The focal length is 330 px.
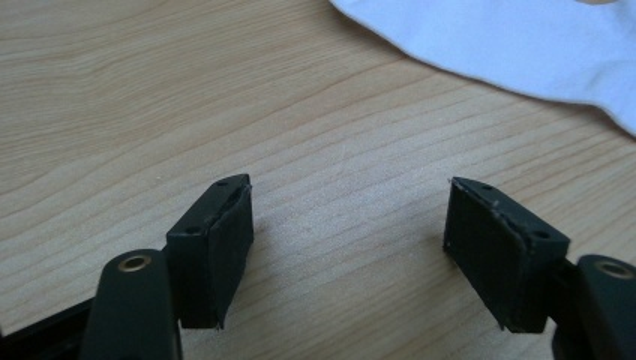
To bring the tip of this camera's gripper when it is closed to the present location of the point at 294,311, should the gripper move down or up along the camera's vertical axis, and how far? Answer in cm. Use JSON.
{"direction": "down", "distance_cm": 3.1}

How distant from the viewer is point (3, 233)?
107 mm

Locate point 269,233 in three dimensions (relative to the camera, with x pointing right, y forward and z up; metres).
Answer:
(-0.016, 0.107, -0.017)

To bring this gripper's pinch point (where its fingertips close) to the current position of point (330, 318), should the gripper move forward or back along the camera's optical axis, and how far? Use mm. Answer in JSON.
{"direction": "back", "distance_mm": 19}

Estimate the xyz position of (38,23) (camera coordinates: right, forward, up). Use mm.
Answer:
(-140, 162, 79)

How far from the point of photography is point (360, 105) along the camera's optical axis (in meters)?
0.14

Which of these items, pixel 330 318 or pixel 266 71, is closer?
pixel 330 318

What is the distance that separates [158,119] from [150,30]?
6.0 centimetres

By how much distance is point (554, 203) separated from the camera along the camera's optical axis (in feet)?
0.37

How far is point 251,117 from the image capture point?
0.13m

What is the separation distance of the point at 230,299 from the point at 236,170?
0.05 meters

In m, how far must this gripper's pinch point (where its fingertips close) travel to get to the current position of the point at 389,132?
0.04

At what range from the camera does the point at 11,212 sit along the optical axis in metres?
0.11

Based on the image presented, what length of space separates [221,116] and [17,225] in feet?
0.26

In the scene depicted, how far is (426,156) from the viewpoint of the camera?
12.2 cm

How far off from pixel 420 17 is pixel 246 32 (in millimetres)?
85

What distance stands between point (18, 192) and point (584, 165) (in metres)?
0.21

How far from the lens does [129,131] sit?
0.13m

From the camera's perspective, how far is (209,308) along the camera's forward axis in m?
0.07

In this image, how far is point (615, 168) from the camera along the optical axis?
120 millimetres

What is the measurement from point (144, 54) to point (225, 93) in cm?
4.8

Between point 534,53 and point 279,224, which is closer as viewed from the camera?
point 279,224

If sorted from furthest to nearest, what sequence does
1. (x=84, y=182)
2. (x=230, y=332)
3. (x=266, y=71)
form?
(x=266, y=71) > (x=84, y=182) > (x=230, y=332)

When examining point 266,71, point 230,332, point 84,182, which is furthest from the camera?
point 266,71

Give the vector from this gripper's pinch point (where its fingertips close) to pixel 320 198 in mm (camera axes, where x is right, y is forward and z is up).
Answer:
(-9, 0, 1)

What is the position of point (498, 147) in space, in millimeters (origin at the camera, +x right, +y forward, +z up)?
(69, 125, 13)
